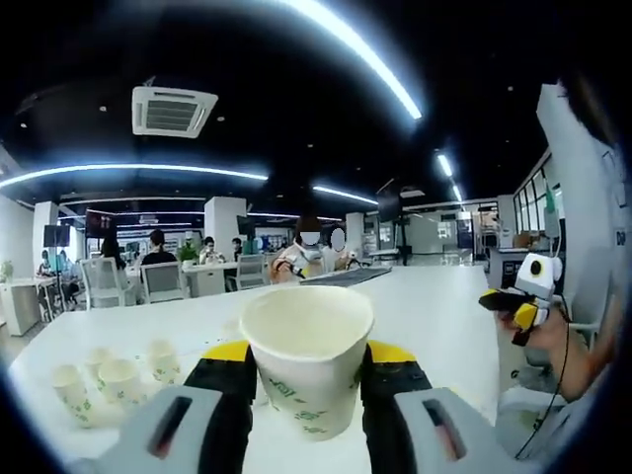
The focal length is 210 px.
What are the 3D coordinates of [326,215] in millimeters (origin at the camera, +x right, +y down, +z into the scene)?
(345, -909, 5815)

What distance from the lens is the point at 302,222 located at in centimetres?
168.9

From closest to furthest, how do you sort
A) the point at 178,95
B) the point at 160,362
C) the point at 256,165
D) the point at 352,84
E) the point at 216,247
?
the point at 160,362 < the point at 178,95 < the point at 352,84 < the point at 256,165 < the point at 216,247

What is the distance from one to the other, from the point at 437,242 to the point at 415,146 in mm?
3231

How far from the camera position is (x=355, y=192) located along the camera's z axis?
18.632ft

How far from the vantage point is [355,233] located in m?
5.712

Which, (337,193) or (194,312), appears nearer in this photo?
(194,312)

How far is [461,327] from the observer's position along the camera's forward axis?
418mm

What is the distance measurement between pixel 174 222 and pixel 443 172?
307.05 inches

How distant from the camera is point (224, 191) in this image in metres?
5.018

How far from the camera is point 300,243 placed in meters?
1.664

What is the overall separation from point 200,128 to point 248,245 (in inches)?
88.76

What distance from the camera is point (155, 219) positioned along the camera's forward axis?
16.799 feet

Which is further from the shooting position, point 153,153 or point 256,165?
point 256,165

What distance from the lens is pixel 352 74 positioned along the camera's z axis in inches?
62.30

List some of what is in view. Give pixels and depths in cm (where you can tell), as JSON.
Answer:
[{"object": "white tabletop", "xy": [425, 306], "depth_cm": 63.0}, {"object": "paper cup", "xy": [308, 355]}]

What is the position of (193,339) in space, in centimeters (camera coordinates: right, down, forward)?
(-32.8, 24.7, 45.8)

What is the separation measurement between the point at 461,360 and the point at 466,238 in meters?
6.323
